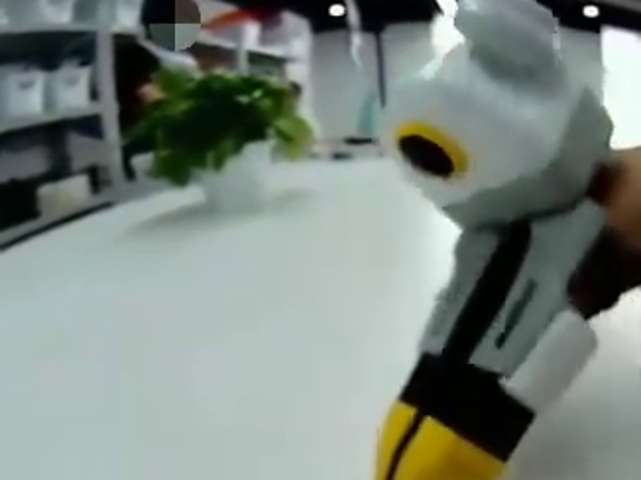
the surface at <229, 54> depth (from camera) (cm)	338.4
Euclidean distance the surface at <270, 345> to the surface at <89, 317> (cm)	20.2
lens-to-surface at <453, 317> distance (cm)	16.2
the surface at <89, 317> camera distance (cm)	35.2
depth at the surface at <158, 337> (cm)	30.0
